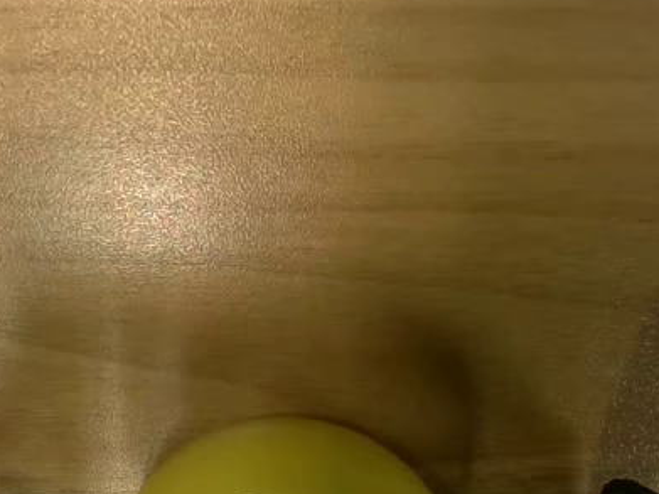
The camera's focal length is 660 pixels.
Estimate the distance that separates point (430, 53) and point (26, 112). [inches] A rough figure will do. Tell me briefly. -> Just about 2 inches.
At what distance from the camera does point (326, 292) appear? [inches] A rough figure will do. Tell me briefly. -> 4 inches from the camera.
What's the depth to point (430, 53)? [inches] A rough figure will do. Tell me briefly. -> 3 inches from the camera.
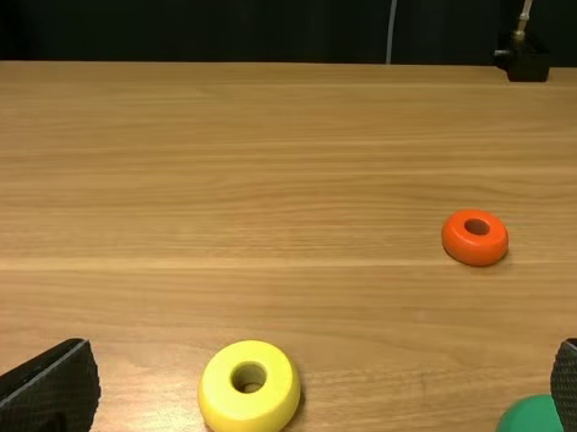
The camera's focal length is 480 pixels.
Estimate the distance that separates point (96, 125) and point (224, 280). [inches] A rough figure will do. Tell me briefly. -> Just about 10 inches.
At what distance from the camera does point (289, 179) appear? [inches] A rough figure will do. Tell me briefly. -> 15 inches from the camera.
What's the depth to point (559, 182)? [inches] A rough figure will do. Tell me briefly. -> 15 inches from the camera.
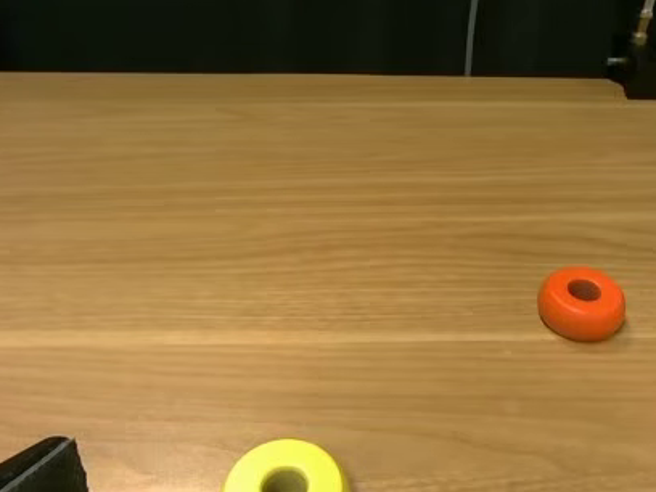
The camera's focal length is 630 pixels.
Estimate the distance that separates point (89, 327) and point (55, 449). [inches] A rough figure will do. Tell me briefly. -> Just about 10 inches.
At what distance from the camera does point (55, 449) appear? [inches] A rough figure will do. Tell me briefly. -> 3 inches from the camera.
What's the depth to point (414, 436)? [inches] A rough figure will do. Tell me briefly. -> 10 inches from the camera.
